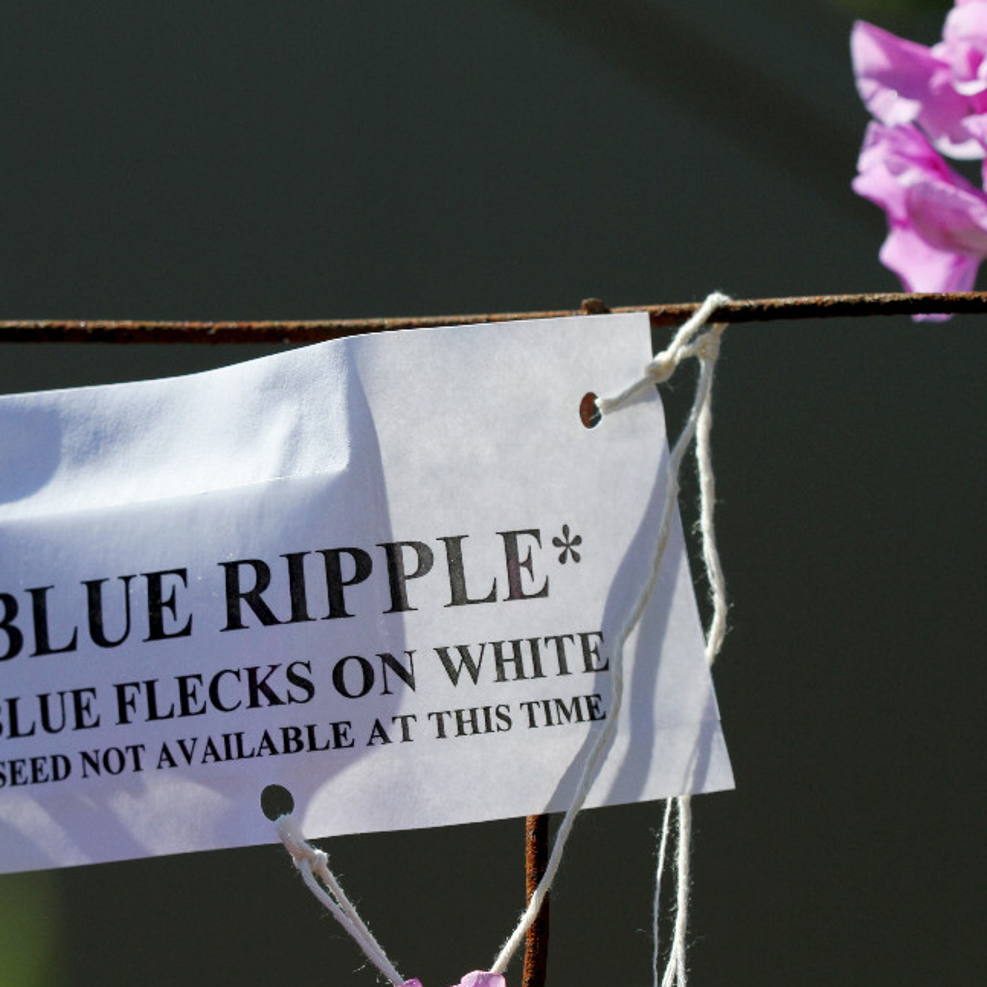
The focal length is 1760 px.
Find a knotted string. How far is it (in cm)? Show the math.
Pixel: (601, 742)
Opposite edges: (495, 967), (726, 299)
Size in pixels = √((726 − 495)² + (967 − 299)²) = 707 px
Actual size ≈ 9.5 cm
Depth = focal length × actual size / size in pixels = 1760 × 9.5 / 707 = 23.6 cm
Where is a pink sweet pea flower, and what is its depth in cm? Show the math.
Pixel: (926, 211)
Opposite edges: (871, 124), (974, 284)
Size in pixels = √((974 − 871)² + (284 − 124)²) = 190 px
Actual size ≈ 2.9 cm
Depth = focal length × actual size / size in pixels = 1760 × 2.9 / 190 = 26.9 cm
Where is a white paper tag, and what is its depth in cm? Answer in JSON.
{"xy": [286, 597], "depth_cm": 23.7}
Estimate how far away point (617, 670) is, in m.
0.231
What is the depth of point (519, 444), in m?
0.240
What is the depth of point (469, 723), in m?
0.237
